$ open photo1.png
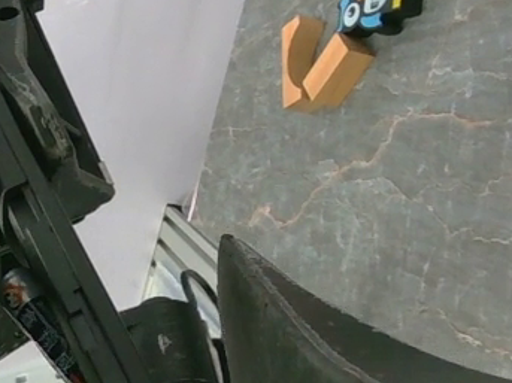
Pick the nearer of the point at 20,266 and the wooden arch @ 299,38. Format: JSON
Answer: {"value": "point at 20,266"}
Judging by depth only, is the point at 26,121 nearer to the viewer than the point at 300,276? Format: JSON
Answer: {"value": true}
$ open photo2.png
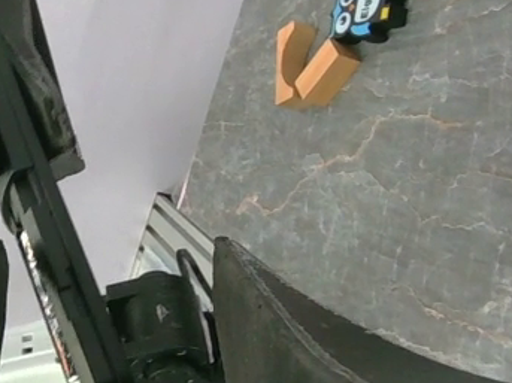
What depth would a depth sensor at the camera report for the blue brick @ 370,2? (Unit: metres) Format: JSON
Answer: {"value_m": 0.524}
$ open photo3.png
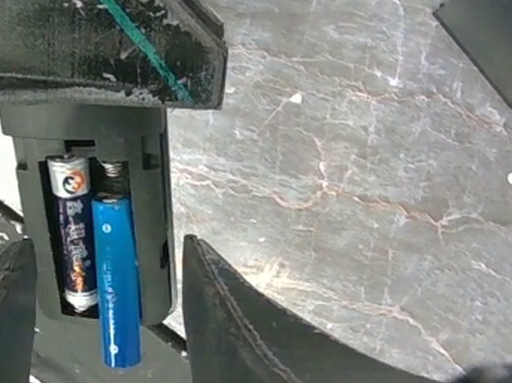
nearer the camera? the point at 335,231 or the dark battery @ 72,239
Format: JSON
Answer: {"value": "dark battery @ 72,239"}
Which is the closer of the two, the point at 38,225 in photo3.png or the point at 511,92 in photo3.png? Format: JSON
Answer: {"value": "point at 38,225 in photo3.png"}
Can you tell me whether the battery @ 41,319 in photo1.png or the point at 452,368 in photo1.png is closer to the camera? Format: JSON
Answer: {"value": "point at 452,368 in photo1.png"}
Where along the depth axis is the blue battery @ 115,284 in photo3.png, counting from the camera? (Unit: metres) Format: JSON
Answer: {"value_m": 0.155}
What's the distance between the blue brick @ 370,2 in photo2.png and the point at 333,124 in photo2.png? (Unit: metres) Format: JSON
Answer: {"value_m": 0.102}
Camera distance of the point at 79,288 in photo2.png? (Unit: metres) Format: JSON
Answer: {"value_m": 0.137}
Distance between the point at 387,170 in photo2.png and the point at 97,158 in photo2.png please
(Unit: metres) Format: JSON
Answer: {"value_m": 0.386}
